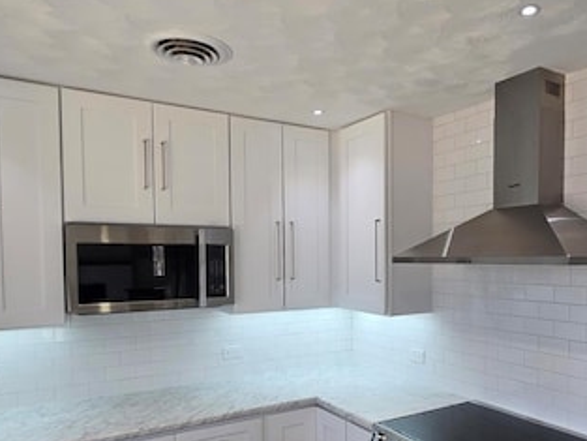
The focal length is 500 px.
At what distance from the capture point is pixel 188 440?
233cm

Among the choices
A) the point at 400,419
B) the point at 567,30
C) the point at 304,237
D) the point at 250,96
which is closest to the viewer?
the point at 567,30

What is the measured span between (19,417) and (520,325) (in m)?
2.39

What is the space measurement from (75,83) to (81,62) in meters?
0.30

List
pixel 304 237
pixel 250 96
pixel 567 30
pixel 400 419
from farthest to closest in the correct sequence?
pixel 304 237 > pixel 250 96 > pixel 400 419 > pixel 567 30

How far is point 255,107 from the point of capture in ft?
9.04

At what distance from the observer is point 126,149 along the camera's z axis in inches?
104

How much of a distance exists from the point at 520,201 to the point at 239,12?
1296mm

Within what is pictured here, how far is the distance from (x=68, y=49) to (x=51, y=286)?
41.1 inches

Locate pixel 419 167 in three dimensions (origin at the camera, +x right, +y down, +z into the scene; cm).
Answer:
(74, -29, 282)

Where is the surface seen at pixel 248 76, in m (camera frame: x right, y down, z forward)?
(-0.16, -0.60, 2.28)

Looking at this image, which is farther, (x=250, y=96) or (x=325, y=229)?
(x=325, y=229)

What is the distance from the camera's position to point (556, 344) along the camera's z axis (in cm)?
205

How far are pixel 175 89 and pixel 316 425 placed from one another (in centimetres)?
183

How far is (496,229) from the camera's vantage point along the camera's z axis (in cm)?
194

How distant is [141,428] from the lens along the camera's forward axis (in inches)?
88.0

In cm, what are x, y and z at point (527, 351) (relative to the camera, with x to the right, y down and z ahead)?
(113, 63, 218)

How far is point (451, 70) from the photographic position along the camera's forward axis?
6.88ft

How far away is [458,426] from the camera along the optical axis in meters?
2.05

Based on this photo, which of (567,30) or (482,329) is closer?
(567,30)

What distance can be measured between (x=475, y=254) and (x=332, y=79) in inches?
39.3

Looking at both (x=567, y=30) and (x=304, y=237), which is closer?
(x=567, y=30)

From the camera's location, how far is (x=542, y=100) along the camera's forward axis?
197 cm
